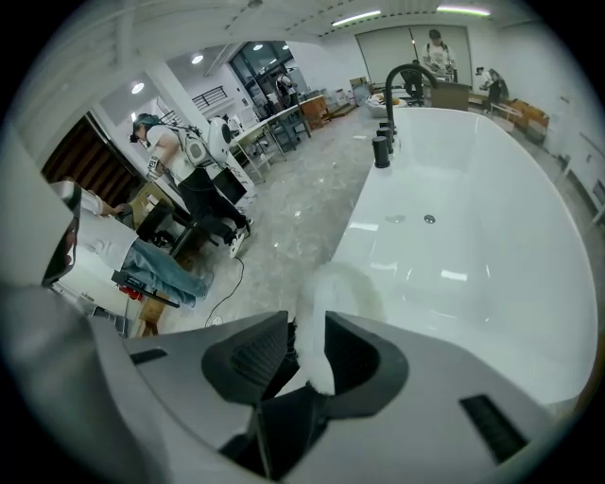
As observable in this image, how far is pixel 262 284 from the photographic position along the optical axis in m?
1.033

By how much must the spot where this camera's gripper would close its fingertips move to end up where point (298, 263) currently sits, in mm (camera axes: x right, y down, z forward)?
(-46, 80, 899)

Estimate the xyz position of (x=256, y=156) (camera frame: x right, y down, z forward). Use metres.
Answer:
(-0.918, -1.651, 2.354)

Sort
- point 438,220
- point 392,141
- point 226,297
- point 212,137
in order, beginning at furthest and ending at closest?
point 226,297 → point 212,137 → point 438,220 → point 392,141

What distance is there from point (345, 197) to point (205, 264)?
1.753 m

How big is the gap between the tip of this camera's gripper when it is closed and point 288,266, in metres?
0.934

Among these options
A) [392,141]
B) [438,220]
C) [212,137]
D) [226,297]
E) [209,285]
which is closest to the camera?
[392,141]

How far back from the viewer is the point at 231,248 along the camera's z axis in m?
1.342

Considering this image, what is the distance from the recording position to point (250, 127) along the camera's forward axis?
2.163m

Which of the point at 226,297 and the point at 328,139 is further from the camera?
the point at 328,139

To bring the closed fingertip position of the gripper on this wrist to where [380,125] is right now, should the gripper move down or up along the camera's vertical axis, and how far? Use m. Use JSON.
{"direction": "up", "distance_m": 0.495}

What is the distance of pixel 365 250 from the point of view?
0.865 ft

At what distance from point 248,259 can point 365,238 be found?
1182 millimetres

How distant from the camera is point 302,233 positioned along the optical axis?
1.156 m

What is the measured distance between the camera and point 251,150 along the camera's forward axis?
2.378 metres

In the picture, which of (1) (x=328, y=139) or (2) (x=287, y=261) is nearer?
(2) (x=287, y=261)

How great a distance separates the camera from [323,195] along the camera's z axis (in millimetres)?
1333

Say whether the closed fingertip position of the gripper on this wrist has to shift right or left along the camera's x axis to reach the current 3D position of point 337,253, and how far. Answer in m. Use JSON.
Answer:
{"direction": "right", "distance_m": 0.069}

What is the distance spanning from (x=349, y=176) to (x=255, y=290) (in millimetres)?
1372

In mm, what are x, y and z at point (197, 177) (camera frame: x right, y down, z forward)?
(-899, -558, 953)

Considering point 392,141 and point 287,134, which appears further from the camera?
point 287,134

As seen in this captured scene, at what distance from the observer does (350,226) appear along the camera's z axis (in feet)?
1.001

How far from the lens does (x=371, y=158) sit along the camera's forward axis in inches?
55.07

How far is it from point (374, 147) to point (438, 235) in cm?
59.4

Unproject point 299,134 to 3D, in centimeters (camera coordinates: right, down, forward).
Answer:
(-14.8, -247.6, 275.7)

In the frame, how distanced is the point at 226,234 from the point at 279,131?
2.327 metres

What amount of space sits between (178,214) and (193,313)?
1.456 metres
